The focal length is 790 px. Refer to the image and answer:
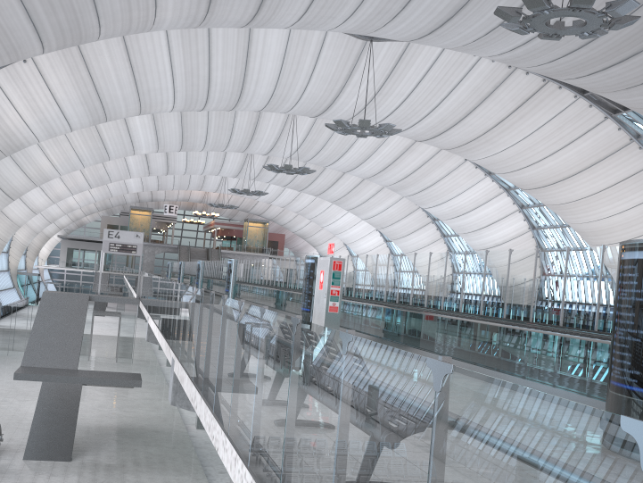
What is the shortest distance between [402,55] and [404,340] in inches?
1206

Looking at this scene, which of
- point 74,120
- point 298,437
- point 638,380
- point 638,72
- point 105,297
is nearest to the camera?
point 298,437

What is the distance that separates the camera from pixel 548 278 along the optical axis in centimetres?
1368

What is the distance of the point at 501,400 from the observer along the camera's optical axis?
6.45 feet

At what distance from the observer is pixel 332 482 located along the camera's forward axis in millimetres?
3275

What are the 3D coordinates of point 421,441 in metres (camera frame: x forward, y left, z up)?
(2.42, -0.31, -0.61)

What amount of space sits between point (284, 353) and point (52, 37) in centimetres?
2683

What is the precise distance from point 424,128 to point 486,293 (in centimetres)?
3577

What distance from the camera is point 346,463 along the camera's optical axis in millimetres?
3114

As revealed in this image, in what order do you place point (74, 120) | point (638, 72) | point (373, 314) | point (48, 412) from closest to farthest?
point (373, 314) → point (48, 412) → point (638, 72) → point (74, 120)

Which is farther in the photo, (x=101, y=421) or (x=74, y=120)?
(x=74, y=120)

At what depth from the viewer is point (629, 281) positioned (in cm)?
707

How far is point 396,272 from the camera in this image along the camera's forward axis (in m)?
20.9

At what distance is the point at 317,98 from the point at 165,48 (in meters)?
10.2

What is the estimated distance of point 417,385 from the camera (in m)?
2.49

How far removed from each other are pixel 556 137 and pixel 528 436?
49.0 m

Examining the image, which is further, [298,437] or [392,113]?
[392,113]

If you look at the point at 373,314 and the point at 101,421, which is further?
the point at 101,421

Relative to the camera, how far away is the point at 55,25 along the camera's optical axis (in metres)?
27.4

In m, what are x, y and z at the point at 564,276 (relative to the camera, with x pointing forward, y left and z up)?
(13.13, -3.98, -0.57)

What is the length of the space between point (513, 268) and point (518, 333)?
145 inches

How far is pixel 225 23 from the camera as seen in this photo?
32038 mm

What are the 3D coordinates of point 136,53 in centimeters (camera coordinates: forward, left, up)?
(4109, 960, 977)
